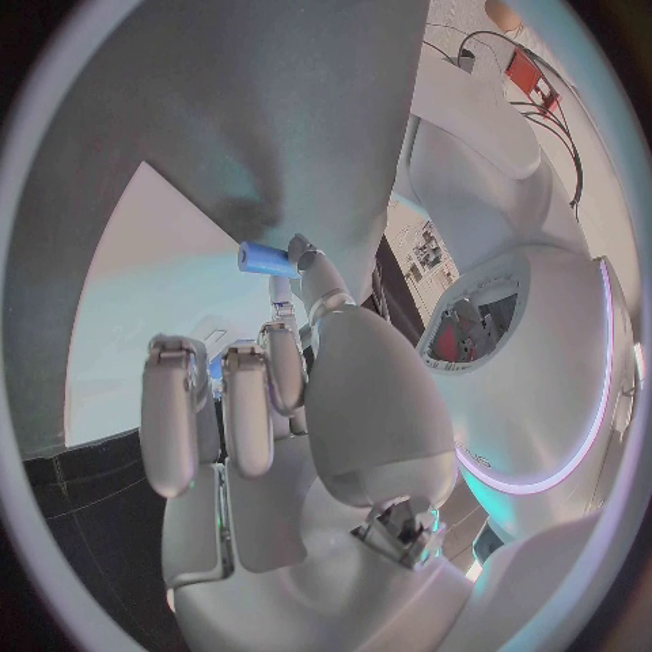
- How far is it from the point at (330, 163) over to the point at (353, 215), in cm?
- 7.7 cm.
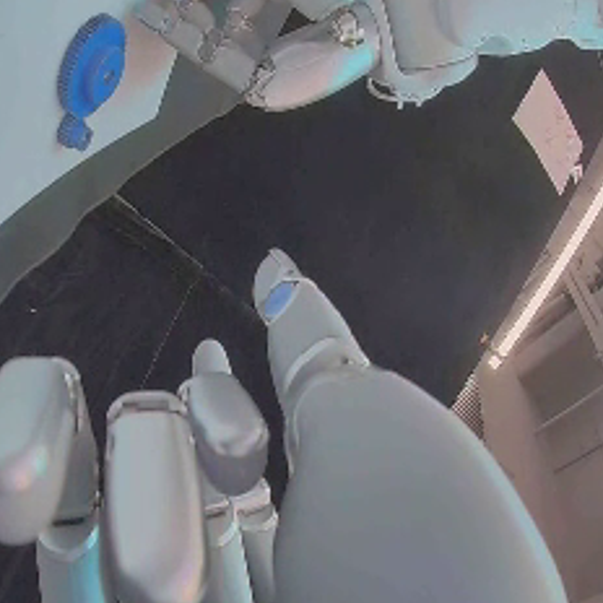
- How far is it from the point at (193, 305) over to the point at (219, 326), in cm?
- 8.7 cm.
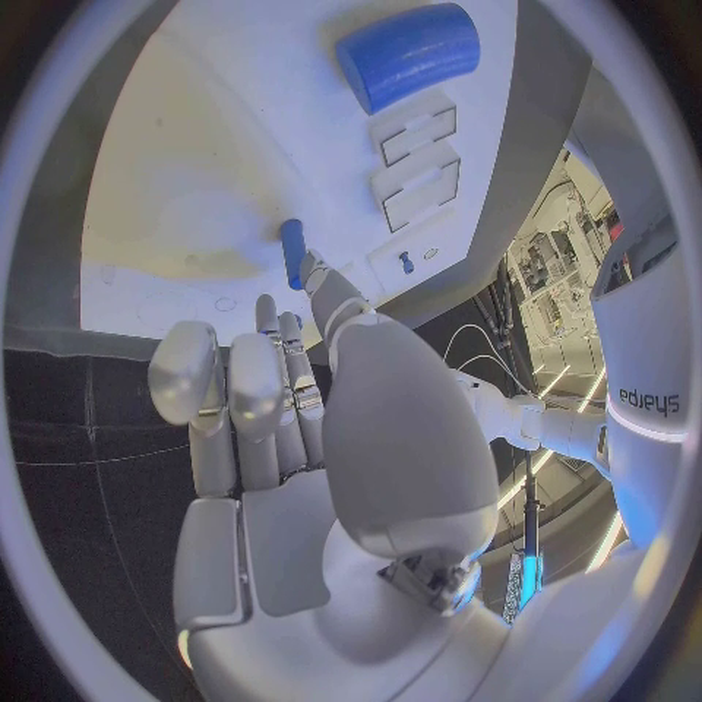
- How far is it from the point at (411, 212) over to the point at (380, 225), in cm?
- 3.6 cm.
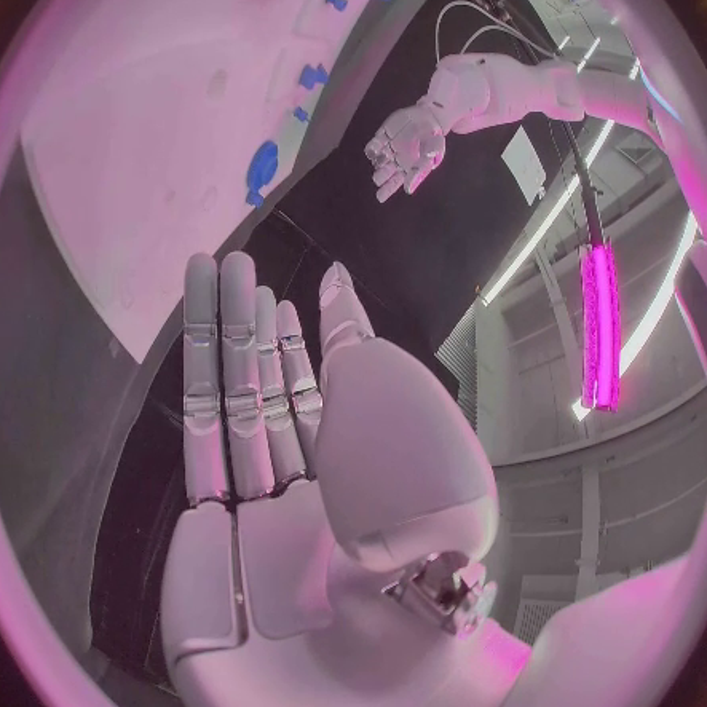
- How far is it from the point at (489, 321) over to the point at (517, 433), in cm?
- 110.3 cm.
